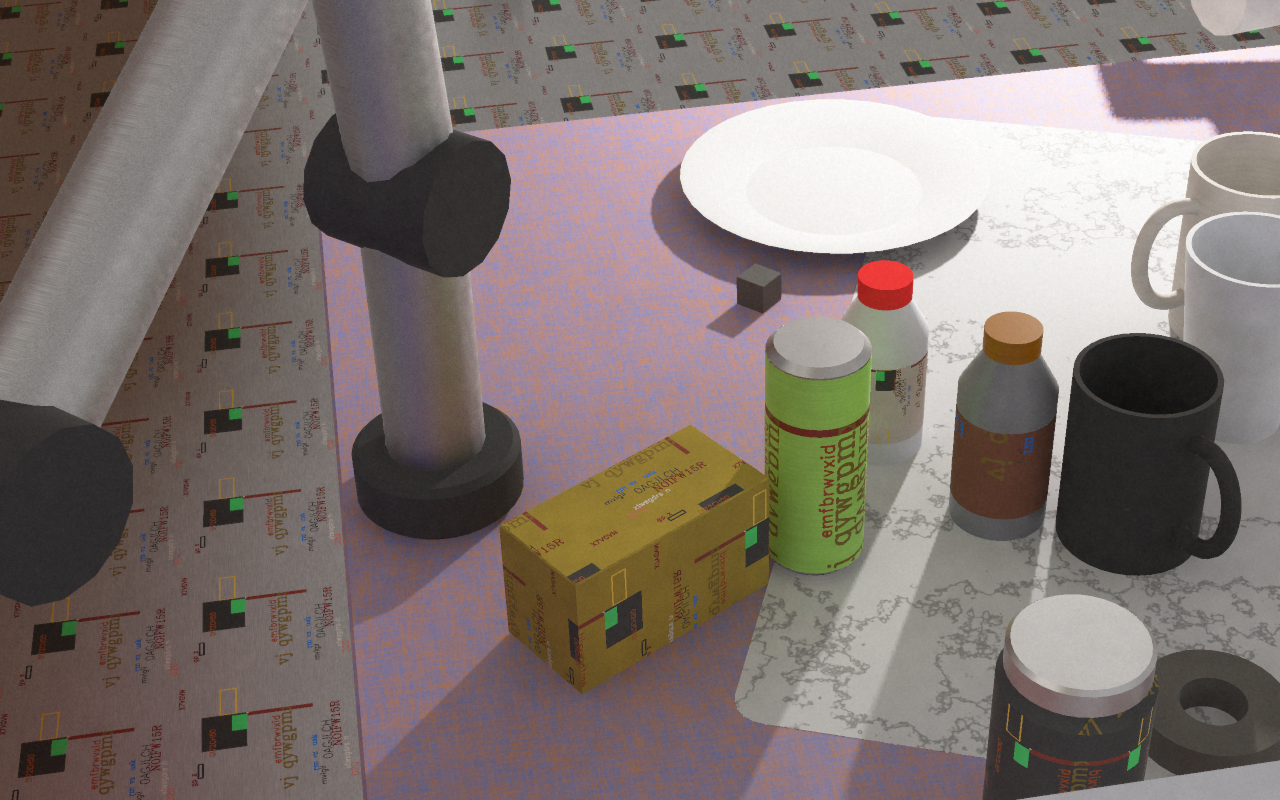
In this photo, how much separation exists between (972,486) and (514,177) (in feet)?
1.573

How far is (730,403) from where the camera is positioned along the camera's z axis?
120.5 centimetres

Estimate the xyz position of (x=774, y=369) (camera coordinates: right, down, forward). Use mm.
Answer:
(66, -15, 1011)

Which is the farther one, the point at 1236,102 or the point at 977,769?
the point at 1236,102

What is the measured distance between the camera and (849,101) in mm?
1467

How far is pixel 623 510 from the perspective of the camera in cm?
101.3

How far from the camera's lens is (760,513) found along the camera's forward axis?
1.040m

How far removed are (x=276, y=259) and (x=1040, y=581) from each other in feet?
7.276

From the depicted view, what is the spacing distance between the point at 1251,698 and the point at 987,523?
0.178 m

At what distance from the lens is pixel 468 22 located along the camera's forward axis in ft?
12.402

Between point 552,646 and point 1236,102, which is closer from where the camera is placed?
point 552,646

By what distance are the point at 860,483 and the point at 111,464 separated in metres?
0.424

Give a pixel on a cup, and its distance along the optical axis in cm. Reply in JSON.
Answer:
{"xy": [1238, 317], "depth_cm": 110.2}

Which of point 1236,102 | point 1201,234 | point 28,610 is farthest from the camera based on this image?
point 28,610

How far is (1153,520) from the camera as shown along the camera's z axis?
1.049 meters

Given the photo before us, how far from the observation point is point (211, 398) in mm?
2837

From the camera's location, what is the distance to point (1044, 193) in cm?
139.0

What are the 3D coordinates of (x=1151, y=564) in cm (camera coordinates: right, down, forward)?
(26.7, 8.6, 106.6)
